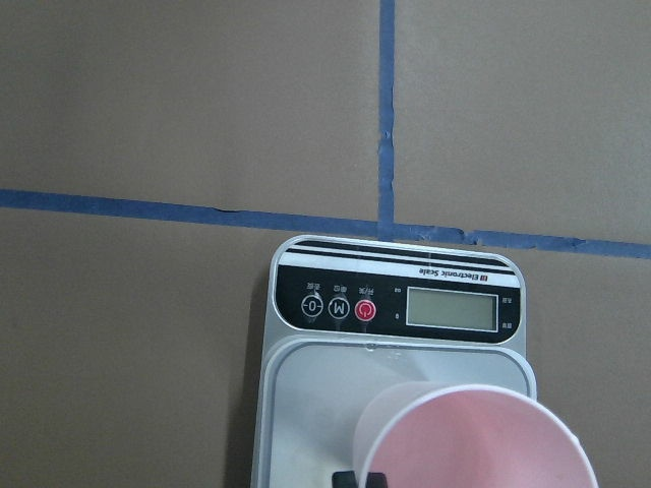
(1) How wide does the hand have to open to take the display?
A: 8.3 cm
B: 3.2 cm
C: 2.0 cm
D: 5.1 cm
Solution: C: 2.0 cm
(2) Along its longest axis, how long is the display?
A: 16.8 cm
B: 5.3 cm
C: 7.8 cm
D: 11.4 cm
Solution: B: 5.3 cm
(3) Depth reading at the display?
A: 55.4 cm
B: 26.5 cm
Solution: B: 26.5 cm
